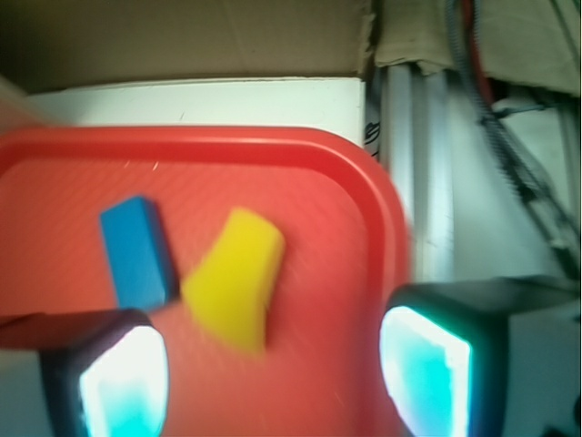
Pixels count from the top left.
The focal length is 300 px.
### In the real world, how wide is the blue rectangular block, in millimeters? Use a full sentence.
The real width of the blue rectangular block is roughly 32 mm.

### Next: overall length of the blue rectangular block. I need it in millimeters. Use a full sentence.
The object referred to as the blue rectangular block is roughly 62 mm long.

